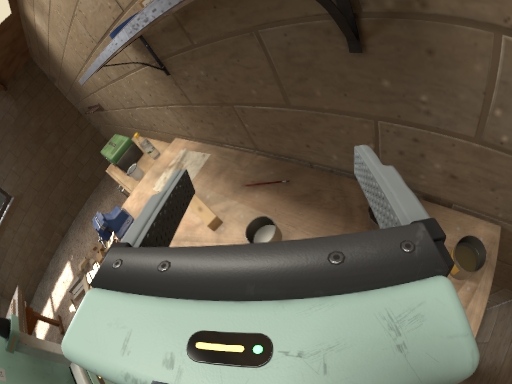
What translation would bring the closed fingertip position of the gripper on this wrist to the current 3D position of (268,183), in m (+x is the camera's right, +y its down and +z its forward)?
(0.033, -0.014, 0.634)

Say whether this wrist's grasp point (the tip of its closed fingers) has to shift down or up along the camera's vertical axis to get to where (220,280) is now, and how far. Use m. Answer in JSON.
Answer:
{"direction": "down", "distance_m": 0.038}

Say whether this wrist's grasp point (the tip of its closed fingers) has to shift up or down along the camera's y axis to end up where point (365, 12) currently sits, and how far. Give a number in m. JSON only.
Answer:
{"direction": "up", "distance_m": 0.266}

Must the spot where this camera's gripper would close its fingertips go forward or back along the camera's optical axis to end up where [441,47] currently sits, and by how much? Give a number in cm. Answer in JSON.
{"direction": "forward", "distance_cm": 7.6}

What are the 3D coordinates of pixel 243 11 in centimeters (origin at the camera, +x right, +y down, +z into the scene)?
(-2.5, -36.7, 38.0)

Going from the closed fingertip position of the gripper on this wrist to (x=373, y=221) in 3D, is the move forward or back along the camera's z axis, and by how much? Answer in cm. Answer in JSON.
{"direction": "forward", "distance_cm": 41.2}

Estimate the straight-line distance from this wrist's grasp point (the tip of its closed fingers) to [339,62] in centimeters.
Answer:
35.5

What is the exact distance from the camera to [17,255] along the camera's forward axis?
2.597 m

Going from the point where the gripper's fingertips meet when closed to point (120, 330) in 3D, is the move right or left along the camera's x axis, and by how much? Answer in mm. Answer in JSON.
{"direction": "left", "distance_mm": 44}

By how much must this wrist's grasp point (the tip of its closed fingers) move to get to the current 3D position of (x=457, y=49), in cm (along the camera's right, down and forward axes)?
(29.1, -19.8, 5.9)

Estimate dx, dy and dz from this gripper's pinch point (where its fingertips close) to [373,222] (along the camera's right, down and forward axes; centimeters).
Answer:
(28.0, 9.0, 37.4)

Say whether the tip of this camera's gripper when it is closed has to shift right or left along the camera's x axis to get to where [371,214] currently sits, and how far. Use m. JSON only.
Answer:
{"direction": "right", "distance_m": 0.301}

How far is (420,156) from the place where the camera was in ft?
1.422

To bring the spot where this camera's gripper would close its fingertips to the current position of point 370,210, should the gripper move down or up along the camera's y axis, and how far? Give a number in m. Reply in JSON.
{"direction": "down", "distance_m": 0.065}

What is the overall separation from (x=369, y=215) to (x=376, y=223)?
0.044 meters

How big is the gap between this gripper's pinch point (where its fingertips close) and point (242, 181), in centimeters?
70.1

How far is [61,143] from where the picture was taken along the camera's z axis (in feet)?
9.808

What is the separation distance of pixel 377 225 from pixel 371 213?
0.068 metres

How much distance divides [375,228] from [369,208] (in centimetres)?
5.7

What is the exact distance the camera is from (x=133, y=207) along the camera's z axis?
3.530ft
